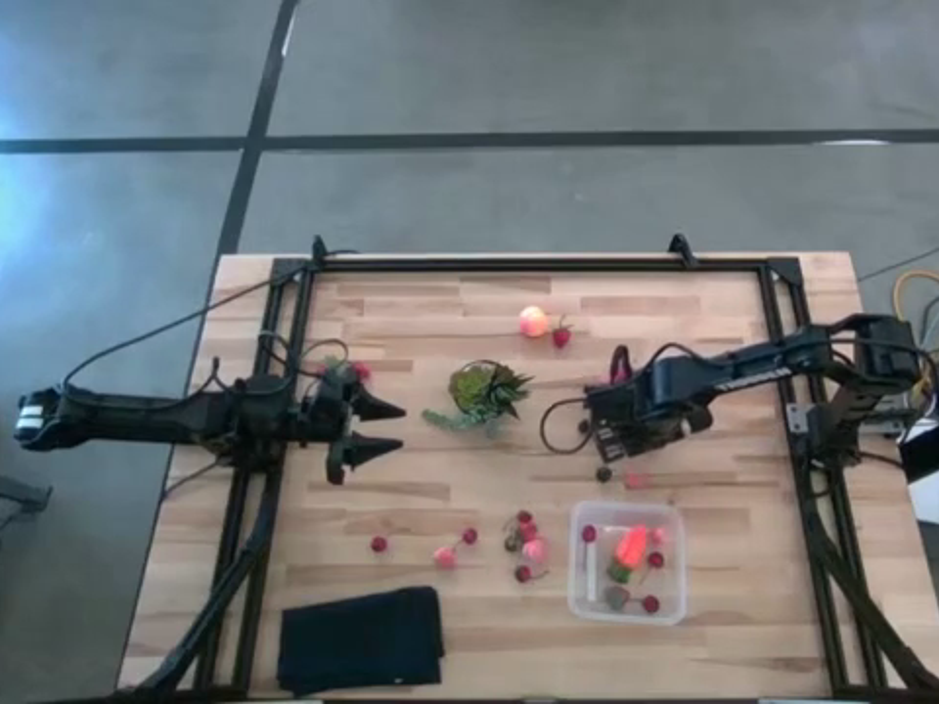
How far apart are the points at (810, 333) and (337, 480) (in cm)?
62.1
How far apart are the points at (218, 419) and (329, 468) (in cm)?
17.3
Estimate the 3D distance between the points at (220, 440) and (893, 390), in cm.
84.2
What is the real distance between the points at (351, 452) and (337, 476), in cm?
3.6
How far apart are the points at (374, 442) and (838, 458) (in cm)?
66.9
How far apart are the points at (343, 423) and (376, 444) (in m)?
0.057
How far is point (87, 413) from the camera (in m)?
0.819
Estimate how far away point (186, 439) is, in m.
0.902
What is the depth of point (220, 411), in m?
0.854
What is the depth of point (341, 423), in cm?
90.1
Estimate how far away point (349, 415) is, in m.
0.916
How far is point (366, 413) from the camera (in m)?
0.944
